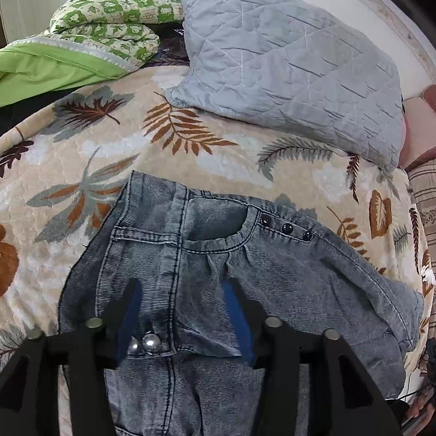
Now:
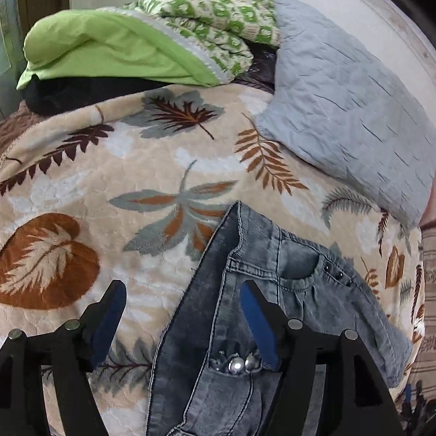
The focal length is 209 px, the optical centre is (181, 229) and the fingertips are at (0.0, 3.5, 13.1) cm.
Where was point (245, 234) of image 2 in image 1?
[135, 200]
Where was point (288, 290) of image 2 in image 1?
[198, 253]
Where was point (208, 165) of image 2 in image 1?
[111, 148]
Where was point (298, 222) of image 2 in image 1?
[223, 180]
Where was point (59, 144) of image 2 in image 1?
out of view
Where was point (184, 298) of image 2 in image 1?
[71, 273]
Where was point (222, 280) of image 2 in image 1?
[106, 250]
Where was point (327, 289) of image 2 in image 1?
[273, 248]
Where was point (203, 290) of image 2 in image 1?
[89, 264]
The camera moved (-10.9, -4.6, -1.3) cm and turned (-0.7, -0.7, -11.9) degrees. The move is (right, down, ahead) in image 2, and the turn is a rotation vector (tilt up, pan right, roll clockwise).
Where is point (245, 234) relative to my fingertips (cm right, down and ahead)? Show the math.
Match in image 1: (135, 200)
Lens distortion: small
Without the rotation = (135, 200) rotated by (0.7, 0.7, 11.9) degrees = (145, 189)
Disparity in x = 145 − 245 = -100 px
Pixels from centre = 145 − 181 = -36 px
Depth = (focal length × move right − pixels from centre × move ahead) ÷ disparity = (209 × (-10.9) − (-36) × (-1.3)) ÷ (-100) = (-2278.1 − 46.8) ÷ (-100) = -2324.9 ÷ (-100) = 23.2 cm
Right of the camera ≈ 7.3 cm
Down from the camera ≈ 0.5 cm
Offset = (right, down, depth) − fingertips = (7.3, 0.5, 23.2) − (0.0, 3.5, 13.1) = (7.3, -3.0, 10.1) cm
Would the fingertips close on that exact spot? no
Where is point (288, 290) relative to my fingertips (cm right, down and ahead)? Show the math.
Match in image 1: (198, 253)
Lens distortion: too large to triangulate
Depth ≈ 20.3 cm
Right of the camera ≈ 11.9 cm
Down from the camera ≈ 6.8 cm
Offset = (right, down, depth) − fingertips = (11.9, 6.8, 20.3) − (0.0, 3.5, 13.1) = (11.9, 3.3, 7.2) cm
Would the fingertips close on that exact spot? no
